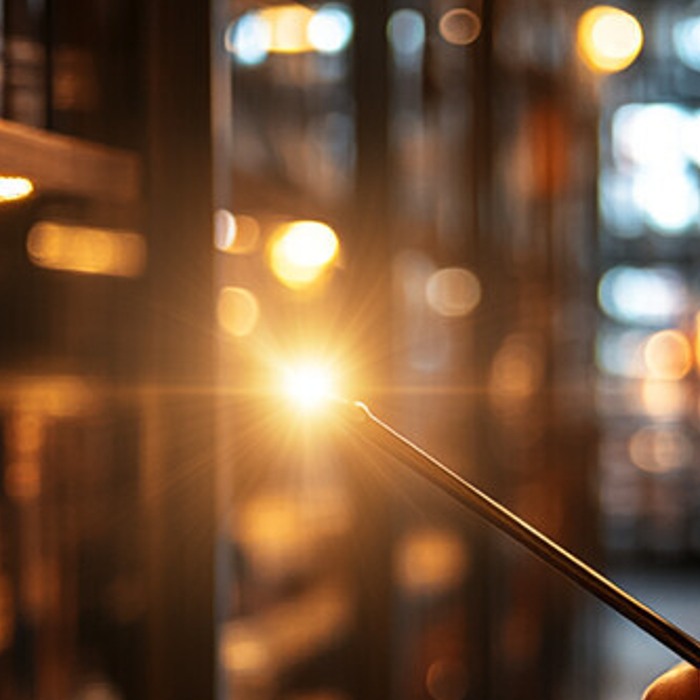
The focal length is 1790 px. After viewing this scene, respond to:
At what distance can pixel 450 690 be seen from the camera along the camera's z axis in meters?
3.46

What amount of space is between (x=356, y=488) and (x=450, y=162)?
1.58 metres

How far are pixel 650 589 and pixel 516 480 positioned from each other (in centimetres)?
1004

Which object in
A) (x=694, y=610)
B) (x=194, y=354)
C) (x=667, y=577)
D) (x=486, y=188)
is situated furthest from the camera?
(x=667, y=577)

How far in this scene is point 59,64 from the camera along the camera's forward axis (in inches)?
49.0

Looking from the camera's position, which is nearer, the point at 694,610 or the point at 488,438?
the point at 488,438

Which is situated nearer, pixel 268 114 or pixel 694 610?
pixel 268 114

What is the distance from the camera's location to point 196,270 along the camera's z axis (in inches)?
50.8

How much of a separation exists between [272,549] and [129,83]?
1625mm

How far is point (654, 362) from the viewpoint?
1560 cm

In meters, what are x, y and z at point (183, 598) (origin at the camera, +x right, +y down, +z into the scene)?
(-0.12, 0.18, 1.27)

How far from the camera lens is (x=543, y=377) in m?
5.62

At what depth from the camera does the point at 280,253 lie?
9.20ft

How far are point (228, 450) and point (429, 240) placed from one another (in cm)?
173

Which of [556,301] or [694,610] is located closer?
[556,301]

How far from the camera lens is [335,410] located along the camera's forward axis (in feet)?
3.16

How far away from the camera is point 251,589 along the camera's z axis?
2.65m

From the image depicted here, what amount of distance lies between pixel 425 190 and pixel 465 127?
46cm

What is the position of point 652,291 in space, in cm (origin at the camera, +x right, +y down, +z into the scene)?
(265, -52, 1565)

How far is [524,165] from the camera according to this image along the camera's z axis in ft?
16.9

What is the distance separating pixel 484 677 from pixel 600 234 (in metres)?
5.76

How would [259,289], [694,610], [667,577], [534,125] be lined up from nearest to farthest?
1. [259,289]
2. [534,125]
3. [694,610]
4. [667,577]

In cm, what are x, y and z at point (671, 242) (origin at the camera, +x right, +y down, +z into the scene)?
(282, -94, 1567)
